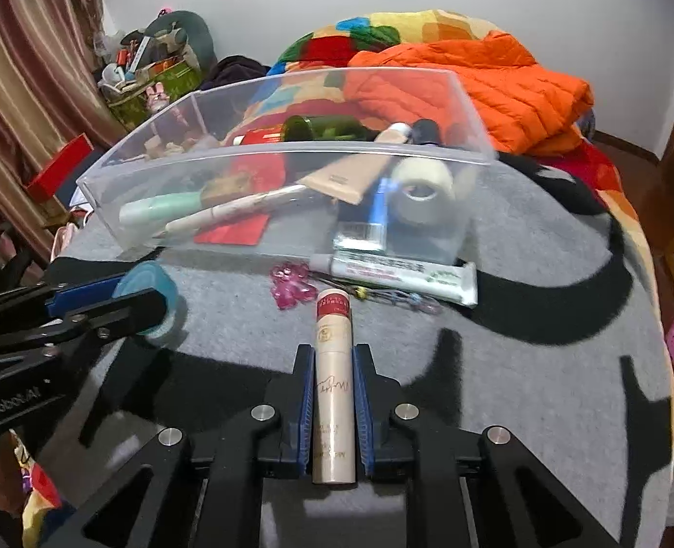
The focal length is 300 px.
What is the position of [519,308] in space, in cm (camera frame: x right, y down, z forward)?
(9.6, 1.7, 13.6)

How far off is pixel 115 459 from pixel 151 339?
0.243ft

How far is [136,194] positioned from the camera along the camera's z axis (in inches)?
6.02

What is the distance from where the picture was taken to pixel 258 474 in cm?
5.9

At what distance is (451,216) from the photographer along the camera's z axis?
0.407 ft

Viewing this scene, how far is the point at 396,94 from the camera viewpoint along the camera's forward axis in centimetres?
21.7

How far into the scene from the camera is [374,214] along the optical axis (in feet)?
0.437

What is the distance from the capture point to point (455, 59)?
430mm

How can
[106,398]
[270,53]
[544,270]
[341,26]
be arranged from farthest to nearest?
1. [270,53]
2. [341,26]
3. [544,270]
4. [106,398]

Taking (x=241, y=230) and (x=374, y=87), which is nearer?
(x=241, y=230)

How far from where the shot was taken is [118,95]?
47.59 inches

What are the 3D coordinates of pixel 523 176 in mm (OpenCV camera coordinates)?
(138, -72, 182)

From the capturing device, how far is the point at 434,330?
0.134m

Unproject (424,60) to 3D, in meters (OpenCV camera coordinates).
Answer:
(0.164, -0.392, 0.432)

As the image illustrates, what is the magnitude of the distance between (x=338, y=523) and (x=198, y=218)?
6.71 inches

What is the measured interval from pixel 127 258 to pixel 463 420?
25.0 centimetres

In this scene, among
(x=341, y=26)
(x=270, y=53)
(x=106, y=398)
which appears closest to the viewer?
(x=106, y=398)

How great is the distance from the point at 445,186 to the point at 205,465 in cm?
12.4

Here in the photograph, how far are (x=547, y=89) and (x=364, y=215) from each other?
1.497 ft

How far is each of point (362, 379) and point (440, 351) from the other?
1.92 inches

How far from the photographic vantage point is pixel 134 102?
1252mm

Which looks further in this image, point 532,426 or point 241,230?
point 241,230

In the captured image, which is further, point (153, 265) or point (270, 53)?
point (270, 53)
